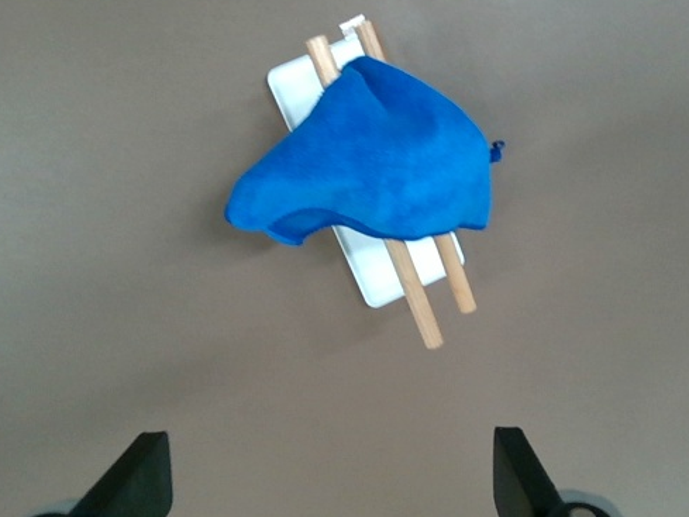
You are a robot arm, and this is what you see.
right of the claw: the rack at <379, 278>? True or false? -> true
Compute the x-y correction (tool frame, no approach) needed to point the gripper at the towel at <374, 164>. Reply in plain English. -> 0.5in right and 3.5in up to line up with the towel at <374, 164>.
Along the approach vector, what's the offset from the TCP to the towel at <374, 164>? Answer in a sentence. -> That'd be 8.0in.
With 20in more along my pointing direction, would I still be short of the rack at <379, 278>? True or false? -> false
